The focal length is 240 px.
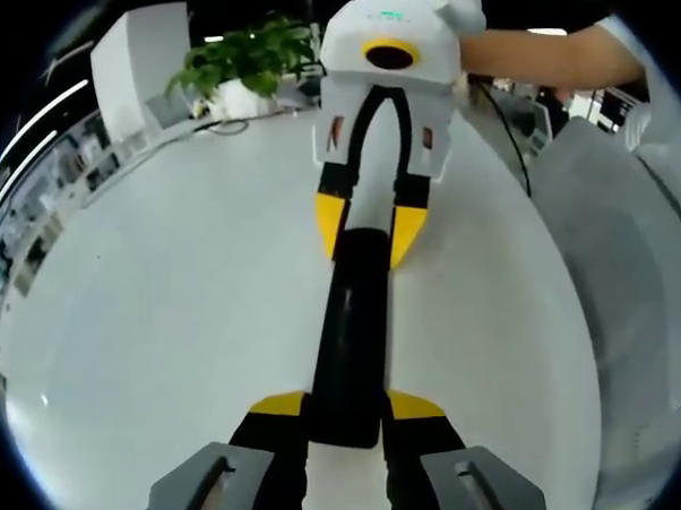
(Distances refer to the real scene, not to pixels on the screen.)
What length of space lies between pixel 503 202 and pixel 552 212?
0.323ft

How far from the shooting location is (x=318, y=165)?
306 mm

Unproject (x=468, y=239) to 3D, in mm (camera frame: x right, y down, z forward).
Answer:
(119, -17, 202)

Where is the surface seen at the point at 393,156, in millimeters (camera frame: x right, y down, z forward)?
(73, -141, 318)

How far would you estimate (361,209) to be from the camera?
23.4cm

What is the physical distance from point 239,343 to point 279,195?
0.172 metres

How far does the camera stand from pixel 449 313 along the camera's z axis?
154 millimetres

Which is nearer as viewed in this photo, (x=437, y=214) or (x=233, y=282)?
(x=233, y=282)

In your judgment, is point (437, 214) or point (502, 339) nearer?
point (502, 339)

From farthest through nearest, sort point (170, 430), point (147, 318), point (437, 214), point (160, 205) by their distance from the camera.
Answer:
point (160, 205) > point (437, 214) > point (147, 318) > point (170, 430)

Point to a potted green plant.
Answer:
[240, 67]

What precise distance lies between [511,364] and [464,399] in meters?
0.046

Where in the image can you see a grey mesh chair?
[630,276]

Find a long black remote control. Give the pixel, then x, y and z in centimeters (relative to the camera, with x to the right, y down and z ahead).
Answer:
[350, 333], at (0.5, 4.5, 13.5)

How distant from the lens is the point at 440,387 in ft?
0.396

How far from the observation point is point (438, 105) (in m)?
0.125

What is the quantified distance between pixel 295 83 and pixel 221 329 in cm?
62.3

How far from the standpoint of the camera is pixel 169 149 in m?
0.511

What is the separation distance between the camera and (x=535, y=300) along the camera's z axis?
0.501 ft

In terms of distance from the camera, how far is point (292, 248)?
20.4 centimetres

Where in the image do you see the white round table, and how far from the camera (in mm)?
(143, 299), 176 mm
